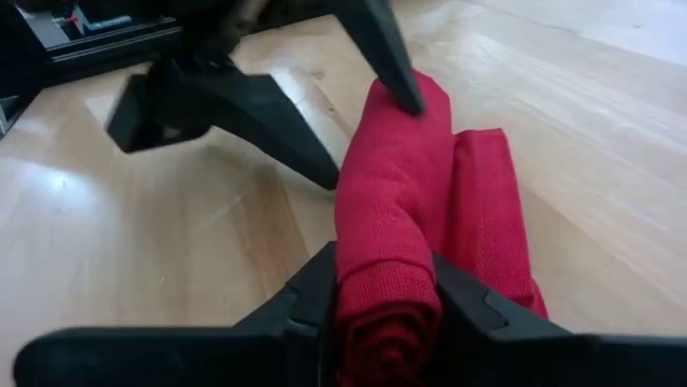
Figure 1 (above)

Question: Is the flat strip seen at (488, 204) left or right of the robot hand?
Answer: Right

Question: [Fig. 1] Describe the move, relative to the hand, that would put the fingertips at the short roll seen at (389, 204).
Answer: 0.0 inches right, then 0.9 inches up, then 0.5 inches back

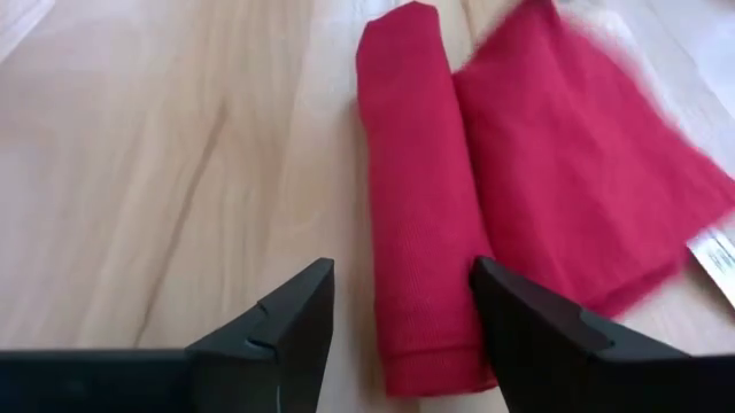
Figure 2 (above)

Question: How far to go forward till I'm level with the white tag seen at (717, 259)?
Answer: 1.4 inches

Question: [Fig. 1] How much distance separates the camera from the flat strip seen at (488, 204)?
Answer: 4.3 inches

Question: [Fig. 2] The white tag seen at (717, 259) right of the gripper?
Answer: Yes

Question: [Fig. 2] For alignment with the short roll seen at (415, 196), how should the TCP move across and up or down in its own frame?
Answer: 0.1 inches right, then 0.8 inches up

